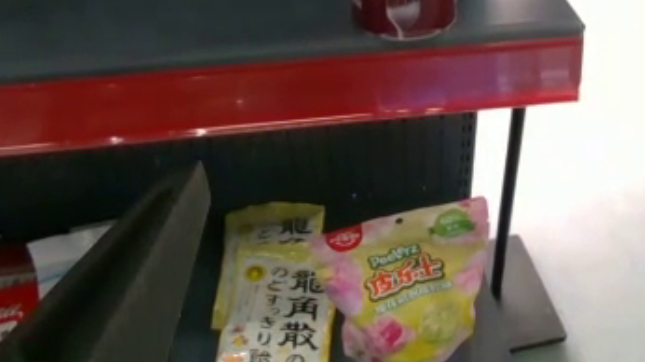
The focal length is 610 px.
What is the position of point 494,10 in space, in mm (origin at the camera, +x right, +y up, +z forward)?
(113, 110, 390)

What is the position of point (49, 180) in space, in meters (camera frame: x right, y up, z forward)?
(-0.344, 0.000, 0.834)

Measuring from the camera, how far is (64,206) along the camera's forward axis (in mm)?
865

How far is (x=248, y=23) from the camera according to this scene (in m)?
0.401

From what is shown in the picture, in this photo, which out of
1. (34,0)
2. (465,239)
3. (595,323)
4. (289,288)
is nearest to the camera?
(34,0)

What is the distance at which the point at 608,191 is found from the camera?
1471mm

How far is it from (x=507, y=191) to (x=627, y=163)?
63.3cm

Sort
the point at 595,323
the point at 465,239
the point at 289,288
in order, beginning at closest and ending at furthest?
the point at 465,239 < the point at 289,288 < the point at 595,323

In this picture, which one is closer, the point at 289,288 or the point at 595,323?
the point at 289,288

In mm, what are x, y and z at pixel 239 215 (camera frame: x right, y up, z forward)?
(-107, -48, 849)

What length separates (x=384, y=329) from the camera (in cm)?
62.5

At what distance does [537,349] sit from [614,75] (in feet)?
3.205

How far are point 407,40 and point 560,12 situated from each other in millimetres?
104

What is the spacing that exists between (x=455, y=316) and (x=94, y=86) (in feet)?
1.411

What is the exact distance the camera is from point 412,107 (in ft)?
1.243

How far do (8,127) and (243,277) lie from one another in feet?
1.368

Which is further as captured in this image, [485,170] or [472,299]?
[485,170]

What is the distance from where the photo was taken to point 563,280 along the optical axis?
130.3cm

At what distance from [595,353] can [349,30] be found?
41.71 inches

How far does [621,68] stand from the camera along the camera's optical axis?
5.847 ft

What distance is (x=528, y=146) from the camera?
159.2 centimetres

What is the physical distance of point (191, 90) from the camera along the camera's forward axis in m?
0.376

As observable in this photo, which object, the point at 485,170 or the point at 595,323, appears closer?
the point at 595,323
